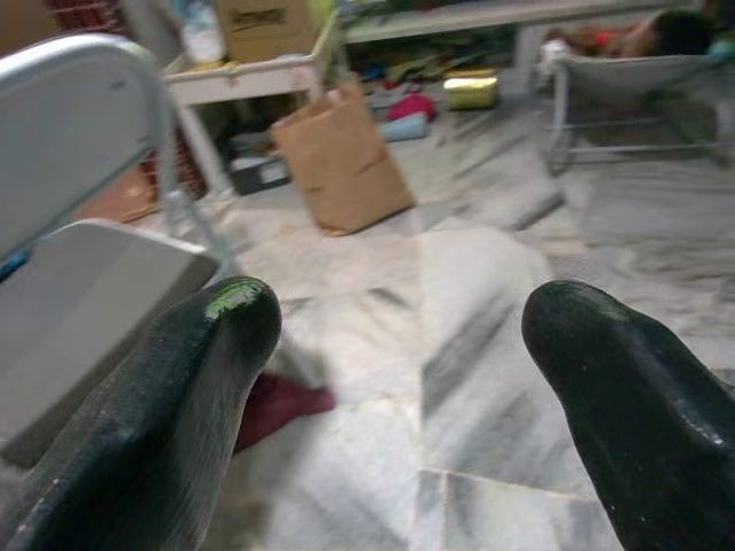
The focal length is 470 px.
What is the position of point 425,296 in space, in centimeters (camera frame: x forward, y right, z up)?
(107.8, 12.3, -5.2)

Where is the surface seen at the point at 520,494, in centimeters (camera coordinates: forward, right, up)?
(76.6, 24.3, -36.0)

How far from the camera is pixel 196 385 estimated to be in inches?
2.50

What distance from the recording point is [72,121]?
0.428 metres

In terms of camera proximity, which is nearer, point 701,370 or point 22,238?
point 701,370

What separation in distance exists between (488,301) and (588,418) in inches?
38.91

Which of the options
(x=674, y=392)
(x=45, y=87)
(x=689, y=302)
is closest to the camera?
(x=674, y=392)

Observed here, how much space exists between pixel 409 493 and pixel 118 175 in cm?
64.8

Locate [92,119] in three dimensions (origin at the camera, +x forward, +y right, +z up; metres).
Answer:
(0.449, -0.268, 0.148)

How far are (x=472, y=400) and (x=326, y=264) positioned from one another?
506mm

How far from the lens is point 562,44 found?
123.3cm

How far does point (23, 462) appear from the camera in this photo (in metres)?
0.493

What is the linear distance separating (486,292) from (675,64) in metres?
0.645

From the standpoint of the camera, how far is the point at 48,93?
0.389 metres

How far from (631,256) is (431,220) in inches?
19.06

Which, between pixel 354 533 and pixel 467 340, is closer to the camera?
pixel 354 533

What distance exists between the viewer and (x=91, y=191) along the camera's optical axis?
0.505 m

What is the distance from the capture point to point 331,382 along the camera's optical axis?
3.124 feet

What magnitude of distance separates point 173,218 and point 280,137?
54.1cm

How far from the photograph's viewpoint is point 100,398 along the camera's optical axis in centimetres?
6.0

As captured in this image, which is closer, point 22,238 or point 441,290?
point 22,238

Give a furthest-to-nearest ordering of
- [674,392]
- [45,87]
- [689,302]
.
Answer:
[689,302] → [45,87] → [674,392]

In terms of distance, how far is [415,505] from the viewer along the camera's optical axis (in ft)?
2.545
